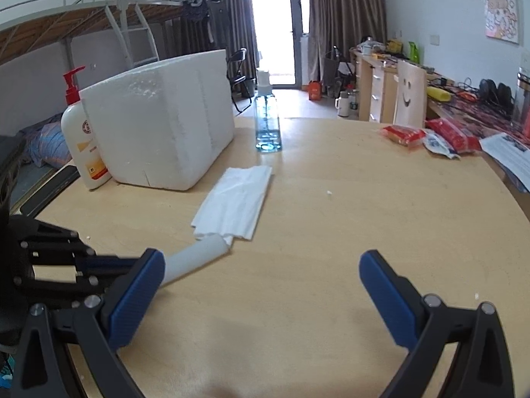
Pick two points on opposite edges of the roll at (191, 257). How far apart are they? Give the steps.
Physical size ≈ 2.3 cm
Opposite edges: (186, 247), (198, 270)
Size in the image = sqrt((198 - 186)^2 + (270 - 247)^2) = 26 px
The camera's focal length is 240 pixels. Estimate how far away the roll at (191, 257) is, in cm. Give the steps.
Distance from the camera = focal length * physical size / size in the image = 240 * 2.3 / 26 = 21.2 cm
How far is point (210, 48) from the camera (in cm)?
318.7
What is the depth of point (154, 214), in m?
0.261
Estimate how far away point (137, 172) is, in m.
0.296
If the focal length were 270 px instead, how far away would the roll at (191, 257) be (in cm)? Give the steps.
Distance from the camera = focal length * physical size / size in the image = 270 * 2.3 / 26 = 23.9 cm
